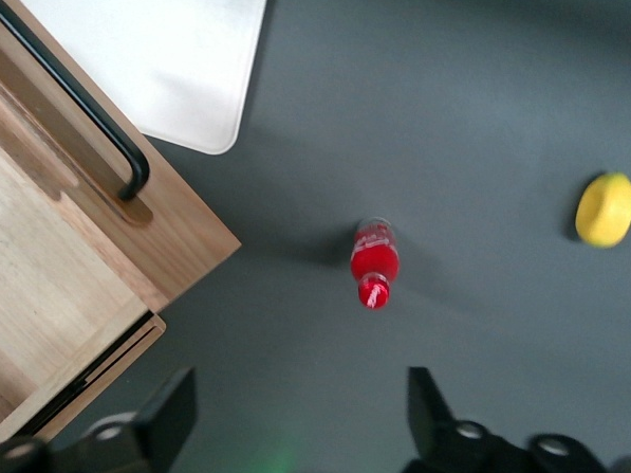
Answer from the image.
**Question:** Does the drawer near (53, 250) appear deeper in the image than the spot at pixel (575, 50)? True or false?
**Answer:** false

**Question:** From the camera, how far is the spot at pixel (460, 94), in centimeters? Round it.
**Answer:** 48

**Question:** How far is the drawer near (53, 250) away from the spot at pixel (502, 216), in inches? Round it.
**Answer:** 20

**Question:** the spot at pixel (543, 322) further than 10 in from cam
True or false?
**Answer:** true

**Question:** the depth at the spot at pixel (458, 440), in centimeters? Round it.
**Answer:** 9

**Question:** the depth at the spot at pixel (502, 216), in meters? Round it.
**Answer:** 0.51

